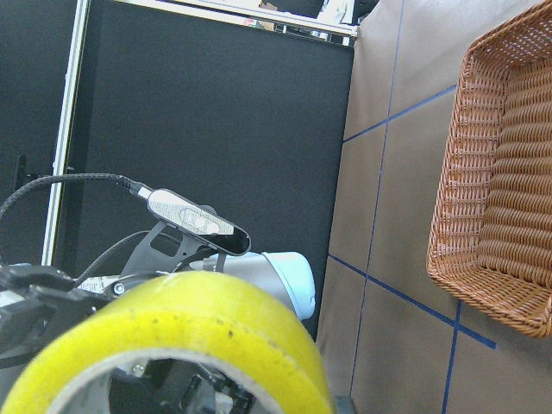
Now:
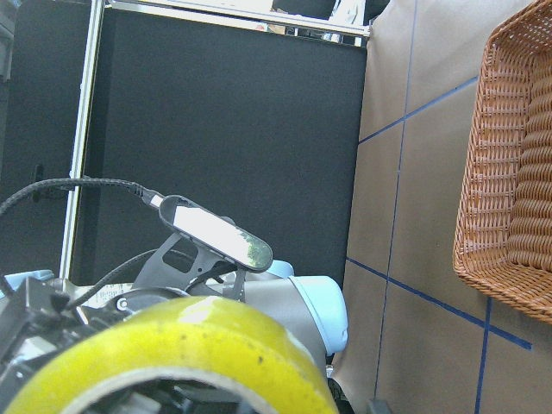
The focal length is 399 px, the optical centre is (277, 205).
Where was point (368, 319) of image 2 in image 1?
[347, 315]
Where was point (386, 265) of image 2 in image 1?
[366, 263]
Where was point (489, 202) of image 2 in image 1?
[462, 208]
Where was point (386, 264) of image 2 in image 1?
[366, 262]
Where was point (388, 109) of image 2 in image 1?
[372, 110]
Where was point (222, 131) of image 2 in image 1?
[208, 126]
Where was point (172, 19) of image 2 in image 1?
[160, 11]
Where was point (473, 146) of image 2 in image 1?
[449, 154]
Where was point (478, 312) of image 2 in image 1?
[448, 312]
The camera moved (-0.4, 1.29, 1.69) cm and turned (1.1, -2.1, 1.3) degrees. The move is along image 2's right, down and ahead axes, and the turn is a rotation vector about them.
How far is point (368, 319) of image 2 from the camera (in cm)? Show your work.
In image 1: (347, 315)
Lens distortion: small
With the camera's turn undone = (347, 315) rotated by (-1.1, 2.1, -1.3) degrees = (365, 322)
Disparity in x = 365 - 368 = -3 px, too small to triangulate
Estimated depth ≈ 108.0 cm
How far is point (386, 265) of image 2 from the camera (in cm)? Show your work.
In image 1: (366, 263)
Lens distortion: small
With the camera's turn undone = (366, 263) rotated by (-1.1, 2.1, -1.3) degrees = (383, 269)
Disparity in y = 269 - 265 = 4 px, too small to triangulate
Estimated depth ≈ 99.6 cm
